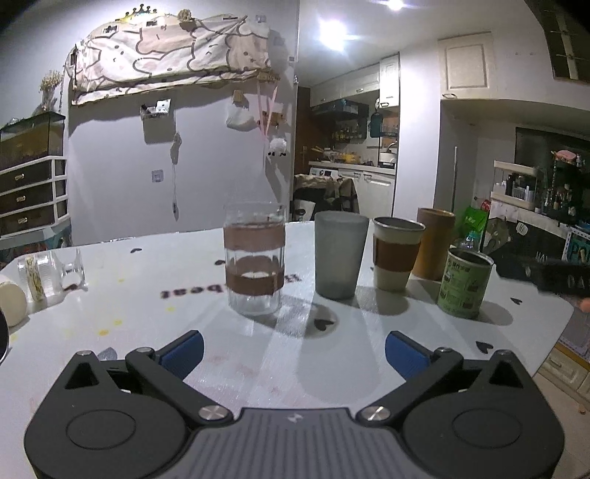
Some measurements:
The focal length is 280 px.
the table located at (140, 313) further than 10 cm from cam

Yes.

I'd like to know which is nearer the camera: pixel (323, 262) or pixel (296, 273).

Pixel (323, 262).

Can you tell how far pixel (288, 36) is from the camera?

103.1 cm.

